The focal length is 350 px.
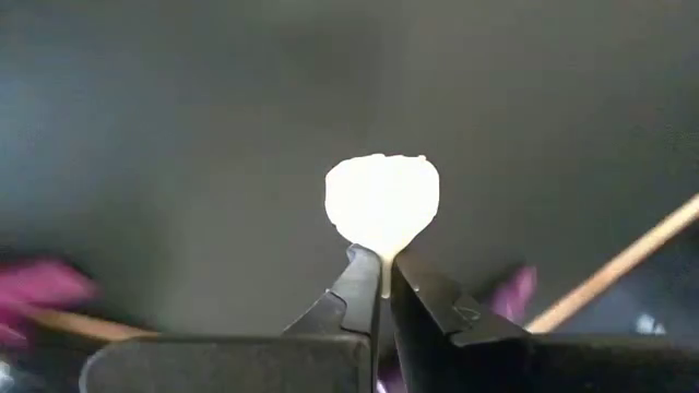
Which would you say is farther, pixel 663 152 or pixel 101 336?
pixel 663 152

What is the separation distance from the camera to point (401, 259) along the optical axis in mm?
94

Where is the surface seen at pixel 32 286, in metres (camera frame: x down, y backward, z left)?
(0.045, -0.182, 0.166)

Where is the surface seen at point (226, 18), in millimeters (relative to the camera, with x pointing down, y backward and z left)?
(-75, -144, 52)

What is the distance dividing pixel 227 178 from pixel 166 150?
0.102 ft

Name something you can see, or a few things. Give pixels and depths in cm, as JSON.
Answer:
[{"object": "bulb", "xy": [382, 200], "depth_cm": 9.4}]

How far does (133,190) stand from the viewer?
17.3cm

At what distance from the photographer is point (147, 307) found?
0.21 meters

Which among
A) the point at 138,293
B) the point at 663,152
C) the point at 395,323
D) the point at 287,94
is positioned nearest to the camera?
the point at 395,323

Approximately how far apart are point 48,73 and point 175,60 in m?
0.05

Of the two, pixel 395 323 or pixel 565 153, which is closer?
pixel 395 323

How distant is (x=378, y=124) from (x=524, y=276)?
0.635 feet

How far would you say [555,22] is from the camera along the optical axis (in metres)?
0.18

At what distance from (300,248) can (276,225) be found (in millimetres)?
24

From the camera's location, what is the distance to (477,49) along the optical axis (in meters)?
0.18

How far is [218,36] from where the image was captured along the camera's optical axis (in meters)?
0.15

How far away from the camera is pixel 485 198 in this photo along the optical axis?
240mm

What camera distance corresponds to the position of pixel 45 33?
0.431ft
